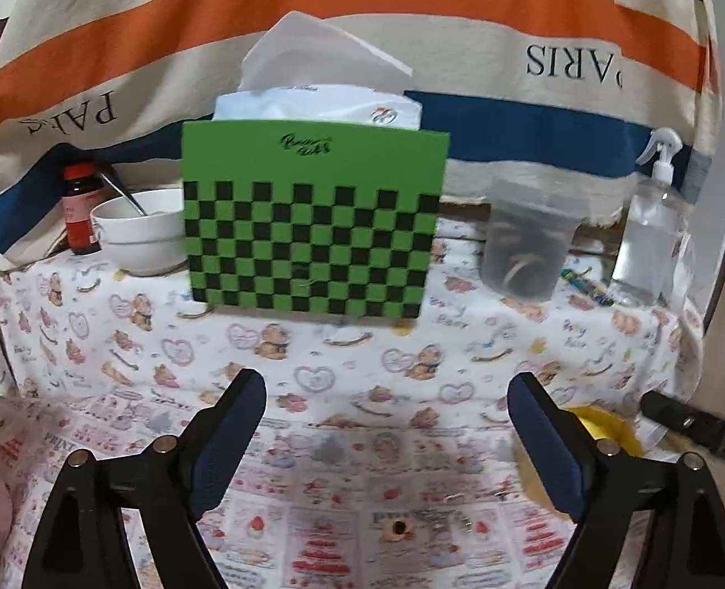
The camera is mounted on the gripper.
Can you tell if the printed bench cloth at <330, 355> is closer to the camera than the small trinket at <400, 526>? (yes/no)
No
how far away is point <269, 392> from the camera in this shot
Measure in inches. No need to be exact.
12in
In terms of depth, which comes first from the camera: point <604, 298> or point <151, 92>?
Point <151, 92>
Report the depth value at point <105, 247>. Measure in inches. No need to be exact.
9in
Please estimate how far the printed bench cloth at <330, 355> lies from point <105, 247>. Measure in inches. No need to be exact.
9in
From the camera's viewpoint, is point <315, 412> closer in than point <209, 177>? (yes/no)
No
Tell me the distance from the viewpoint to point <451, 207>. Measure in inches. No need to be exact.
14in
